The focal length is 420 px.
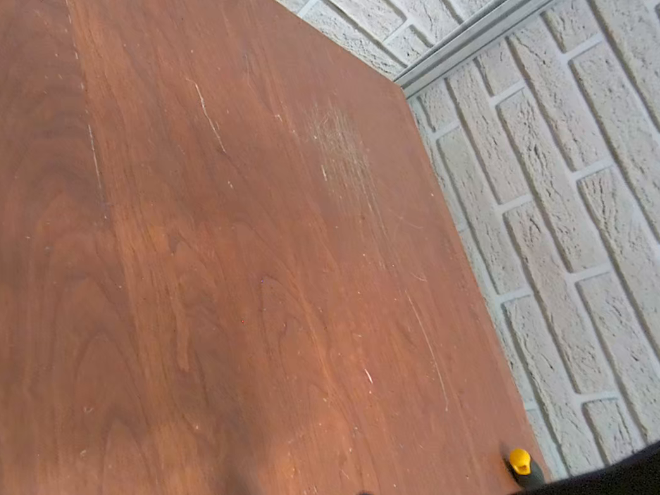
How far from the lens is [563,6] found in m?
0.70

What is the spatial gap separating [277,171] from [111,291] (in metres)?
0.19

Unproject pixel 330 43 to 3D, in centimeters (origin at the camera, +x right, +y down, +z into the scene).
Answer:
(-0.7, -23.7, 55.8)

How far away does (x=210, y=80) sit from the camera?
0.32m

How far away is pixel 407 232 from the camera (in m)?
0.53

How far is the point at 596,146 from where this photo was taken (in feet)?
2.21

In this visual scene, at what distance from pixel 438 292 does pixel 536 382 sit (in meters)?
0.26

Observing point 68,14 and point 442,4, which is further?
point 442,4

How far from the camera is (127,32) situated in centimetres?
26.1

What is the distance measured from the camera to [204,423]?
0.20 meters

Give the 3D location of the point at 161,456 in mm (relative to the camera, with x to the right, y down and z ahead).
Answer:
(-76, 89, 177)

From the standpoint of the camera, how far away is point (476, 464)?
0.45 meters

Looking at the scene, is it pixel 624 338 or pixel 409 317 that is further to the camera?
pixel 624 338

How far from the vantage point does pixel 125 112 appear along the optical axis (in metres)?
0.23

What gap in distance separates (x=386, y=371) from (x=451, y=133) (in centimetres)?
49.2

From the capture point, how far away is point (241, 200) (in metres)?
0.29

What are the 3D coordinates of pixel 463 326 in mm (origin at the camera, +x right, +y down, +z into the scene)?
(152, 92, 564)

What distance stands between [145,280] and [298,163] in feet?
0.66

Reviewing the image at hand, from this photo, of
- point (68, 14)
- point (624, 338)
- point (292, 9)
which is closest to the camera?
point (68, 14)

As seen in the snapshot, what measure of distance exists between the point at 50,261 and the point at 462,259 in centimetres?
58.5

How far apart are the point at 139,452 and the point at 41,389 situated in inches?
1.98

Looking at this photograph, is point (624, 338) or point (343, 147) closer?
point (343, 147)

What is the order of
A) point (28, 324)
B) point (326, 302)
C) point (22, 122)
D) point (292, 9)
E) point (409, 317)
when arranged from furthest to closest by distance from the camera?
point (292, 9) → point (409, 317) → point (326, 302) → point (22, 122) → point (28, 324)
